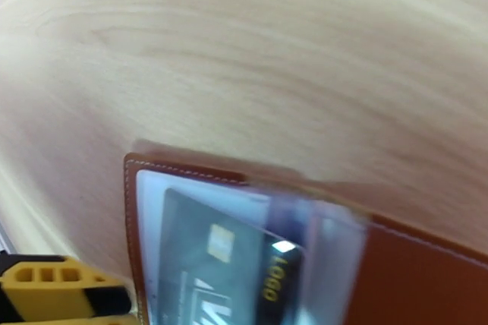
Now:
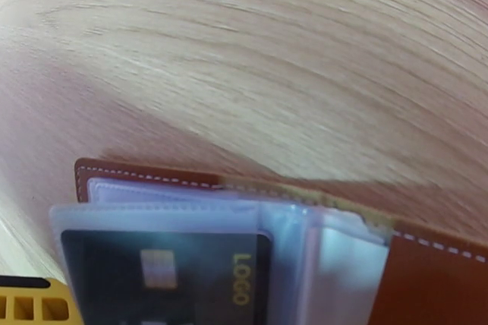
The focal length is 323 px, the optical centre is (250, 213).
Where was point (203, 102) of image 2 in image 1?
[246, 114]
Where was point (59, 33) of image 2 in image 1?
[113, 50]
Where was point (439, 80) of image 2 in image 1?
[429, 93]
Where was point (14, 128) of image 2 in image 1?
[63, 134]
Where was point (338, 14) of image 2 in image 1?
[351, 44]
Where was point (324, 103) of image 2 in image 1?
[341, 114]
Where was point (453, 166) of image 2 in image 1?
[443, 161]
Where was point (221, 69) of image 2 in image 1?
[261, 88]
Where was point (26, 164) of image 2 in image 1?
[75, 166]
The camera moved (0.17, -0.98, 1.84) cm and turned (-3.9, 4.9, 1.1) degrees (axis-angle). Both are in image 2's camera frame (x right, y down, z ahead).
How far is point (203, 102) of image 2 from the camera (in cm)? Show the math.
Same point in image 1: (246, 114)
Lens distortion: too large to triangulate
Depth: about 7.7 cm
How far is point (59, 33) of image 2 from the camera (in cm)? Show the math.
Same point in image 1: (113, 50)
Lens distortion: too large to triangulate
Depth: about 9.4 cm
